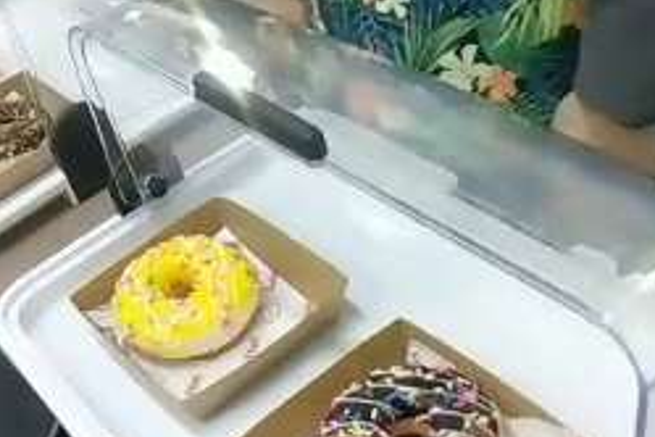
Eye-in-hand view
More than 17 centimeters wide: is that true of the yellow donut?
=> nope
